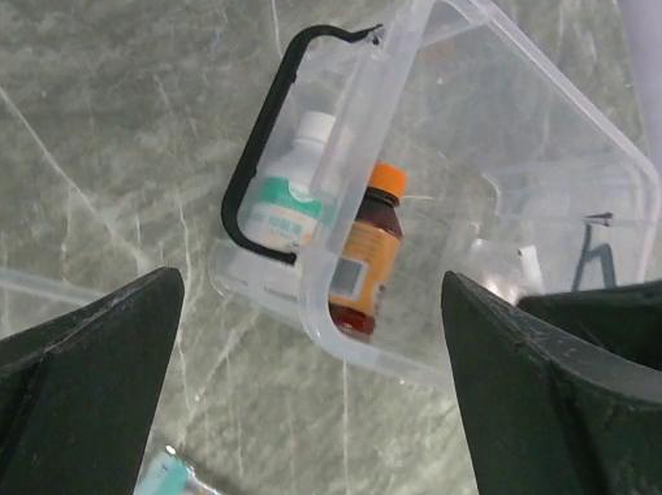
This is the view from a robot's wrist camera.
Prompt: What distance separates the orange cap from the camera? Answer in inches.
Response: 11.9 inches

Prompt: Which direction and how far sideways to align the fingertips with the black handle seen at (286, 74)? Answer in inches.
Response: left by 1.1 inches

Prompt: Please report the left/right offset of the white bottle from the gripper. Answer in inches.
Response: left by 1.0 inches

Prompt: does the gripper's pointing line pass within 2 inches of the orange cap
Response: no

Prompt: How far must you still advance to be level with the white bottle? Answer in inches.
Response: 3.4 inches

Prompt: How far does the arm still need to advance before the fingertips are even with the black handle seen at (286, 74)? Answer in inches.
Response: 6.7 inches

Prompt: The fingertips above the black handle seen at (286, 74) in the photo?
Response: no

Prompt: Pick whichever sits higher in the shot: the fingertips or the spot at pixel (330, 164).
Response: the spot at pixel (330, 164)

